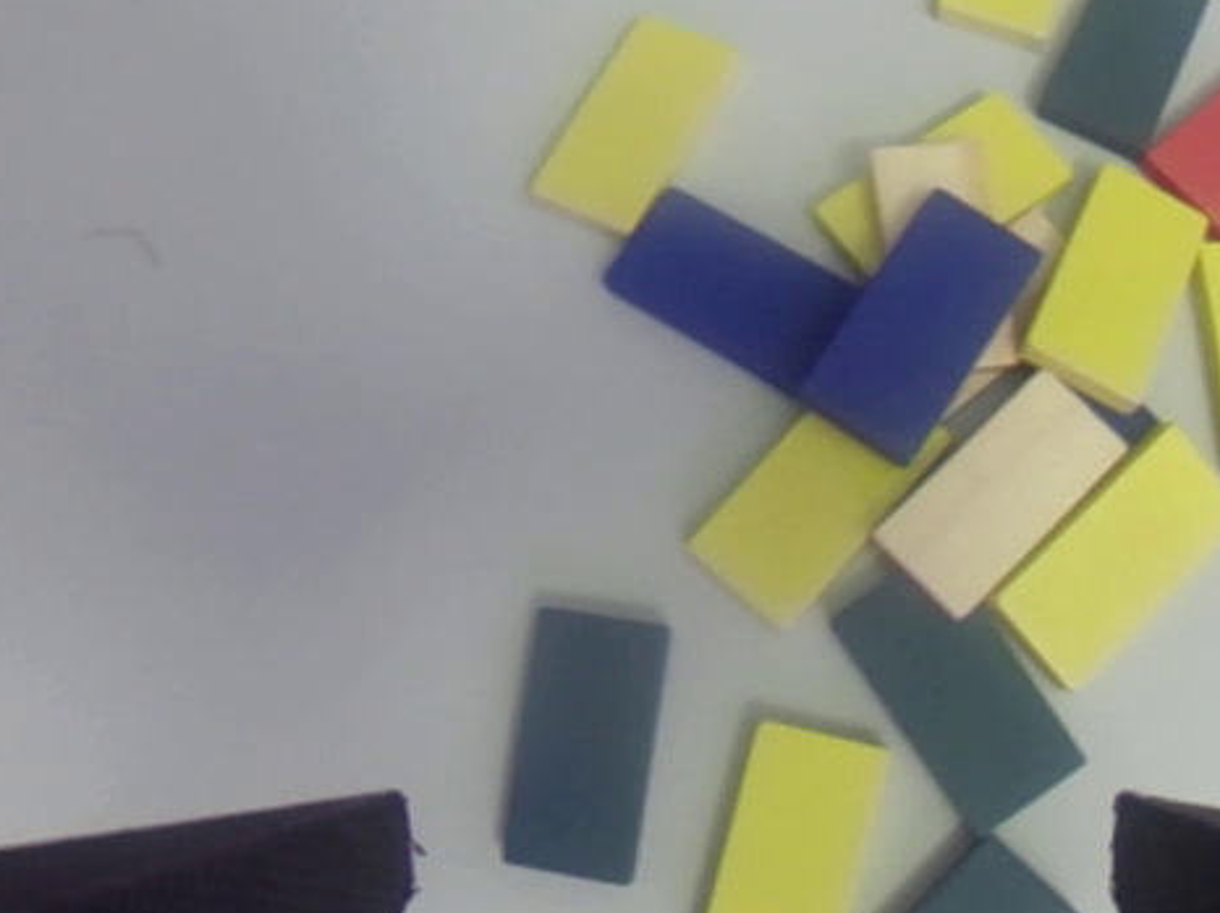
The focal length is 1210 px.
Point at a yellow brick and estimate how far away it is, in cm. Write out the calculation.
Pixel: (789, 859)
Endpoints: (724, 843), (856, 877)
Apparent size = √((856 − 724)² + (877 − 843)²) = 136 px
Actual size ≈ 2.1 cm
Depth = focal length × actual size / apparent size = 1210 × 2.1 / 136 = 18.7 cm
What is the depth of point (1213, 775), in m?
0.185
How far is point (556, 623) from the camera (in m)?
0.190
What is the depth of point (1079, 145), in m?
0.207
